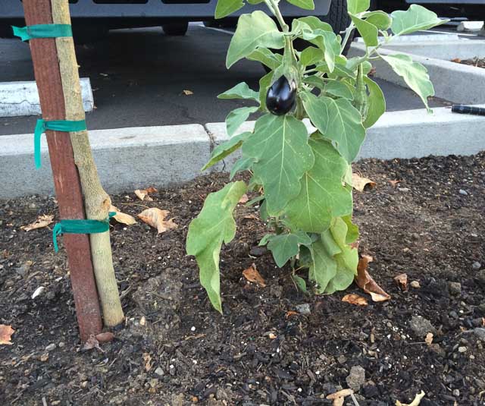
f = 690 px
Q1. The green leaf at 214,236 or the surface at 464,203, farther from camera?
A1. the surface at 464,203

Q2. Let me check the distance from the green tie on stake at 79,228 to the green leaf at 214,236.
A2. 0.20 meters

Q3. Quick check: how far is the surface at 270,279 from the fallen leaf on soil at 369,281?
A3. 0.17 meters

Q4. From the camera, how far is the green tie on stake at 79,228?
A4. 1.05 meters

Q5. In this picture, how far from the camera is the fallen leaf on soil at 369,281?
A5. 1.21 meters

